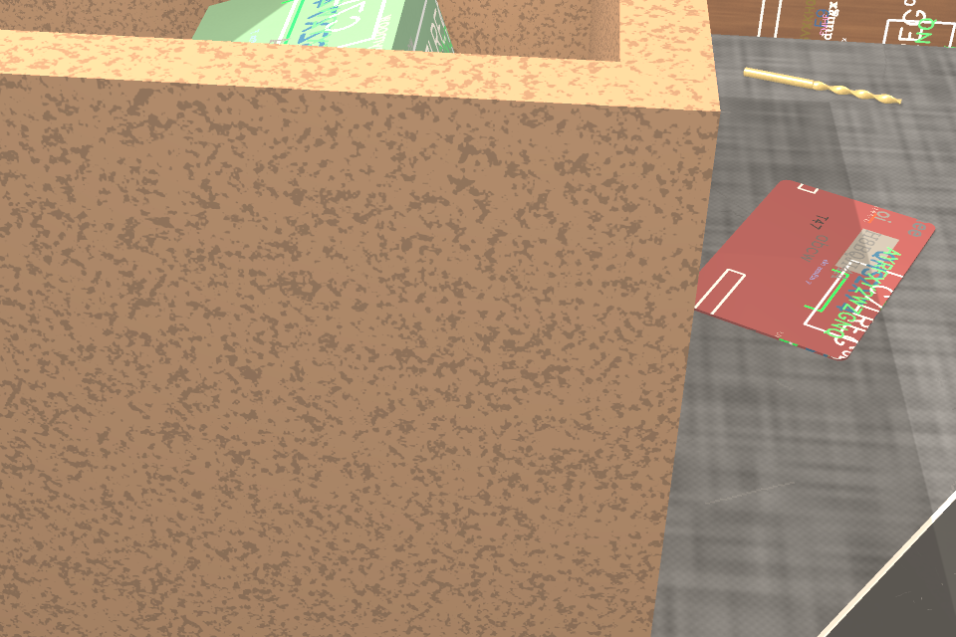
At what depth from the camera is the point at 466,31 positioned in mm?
448

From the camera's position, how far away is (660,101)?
0.604 feet

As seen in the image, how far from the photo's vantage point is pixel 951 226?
479 millimetres

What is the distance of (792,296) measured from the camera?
444 mm

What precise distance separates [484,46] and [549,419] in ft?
0.841

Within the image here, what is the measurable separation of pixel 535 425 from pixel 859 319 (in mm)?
245

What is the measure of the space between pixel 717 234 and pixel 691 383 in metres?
0.079

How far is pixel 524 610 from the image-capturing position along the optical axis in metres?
0.238

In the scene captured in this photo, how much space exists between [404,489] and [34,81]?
8.1 cm

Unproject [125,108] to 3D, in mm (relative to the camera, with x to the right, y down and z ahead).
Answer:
(-45, -27, 188)

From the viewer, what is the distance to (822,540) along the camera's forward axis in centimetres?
36.1

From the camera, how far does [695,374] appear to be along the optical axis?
0.414 metres

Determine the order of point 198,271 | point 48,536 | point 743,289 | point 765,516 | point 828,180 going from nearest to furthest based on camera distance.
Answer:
point 198,271
point 48,536
point 765,516
point 743,289
point 828,180

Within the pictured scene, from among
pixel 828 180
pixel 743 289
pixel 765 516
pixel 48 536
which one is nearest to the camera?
pixel 48 536

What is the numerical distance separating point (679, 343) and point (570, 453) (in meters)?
0.026

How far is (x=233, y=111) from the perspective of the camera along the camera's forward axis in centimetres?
18.7

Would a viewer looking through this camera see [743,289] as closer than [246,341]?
No

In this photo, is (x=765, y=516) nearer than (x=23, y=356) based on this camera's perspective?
No

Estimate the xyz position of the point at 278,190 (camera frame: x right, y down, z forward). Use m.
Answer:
(-0.026, -0.017, 0.194)

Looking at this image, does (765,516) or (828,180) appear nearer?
(765,516)

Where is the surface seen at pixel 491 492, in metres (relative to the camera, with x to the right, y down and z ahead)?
(0.002, 0.026, 0.223)

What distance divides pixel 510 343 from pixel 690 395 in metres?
0.208

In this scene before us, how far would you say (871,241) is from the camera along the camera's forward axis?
46.9cm
